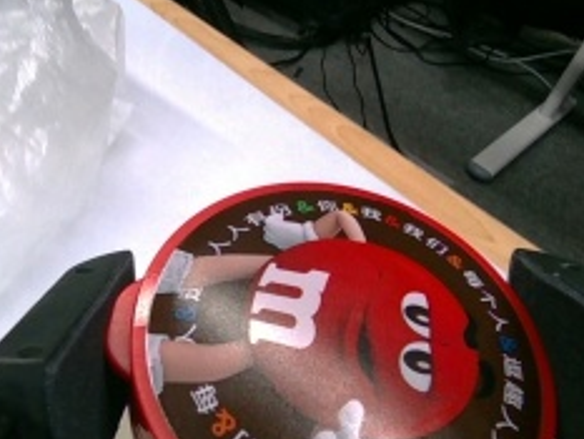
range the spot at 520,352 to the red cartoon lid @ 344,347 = 0.025 meters.
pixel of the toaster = No toaster visible.
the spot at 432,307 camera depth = 0.075 meters.
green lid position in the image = Not in this picture.
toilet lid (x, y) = Can't see any toilet lid.
